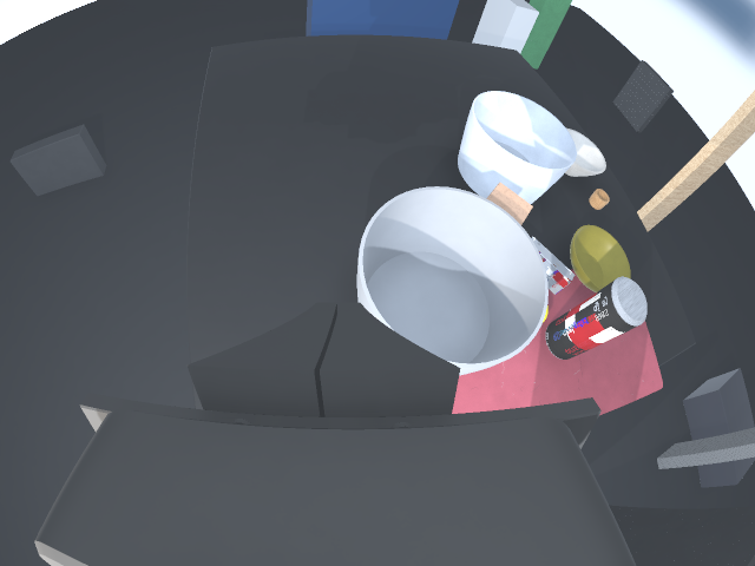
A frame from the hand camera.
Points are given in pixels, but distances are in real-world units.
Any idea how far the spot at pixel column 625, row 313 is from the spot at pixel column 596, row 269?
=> 8 inches.
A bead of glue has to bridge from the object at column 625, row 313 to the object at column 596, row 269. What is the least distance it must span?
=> 2 inches.
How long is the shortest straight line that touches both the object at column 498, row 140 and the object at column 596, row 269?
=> 3 inches.
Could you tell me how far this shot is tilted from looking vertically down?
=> 27 deg.
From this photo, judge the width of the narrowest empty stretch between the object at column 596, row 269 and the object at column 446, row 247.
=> 5 inches.
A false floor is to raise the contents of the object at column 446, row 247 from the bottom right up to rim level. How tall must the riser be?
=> 4 inches.
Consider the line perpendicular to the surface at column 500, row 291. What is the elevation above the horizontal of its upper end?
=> 8 deg.
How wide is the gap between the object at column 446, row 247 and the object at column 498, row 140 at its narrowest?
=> 4 inches.
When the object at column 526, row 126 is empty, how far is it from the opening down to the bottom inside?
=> 4 inches.
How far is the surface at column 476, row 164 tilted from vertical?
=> 7 deg.
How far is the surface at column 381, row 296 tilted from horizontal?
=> 0 deg.
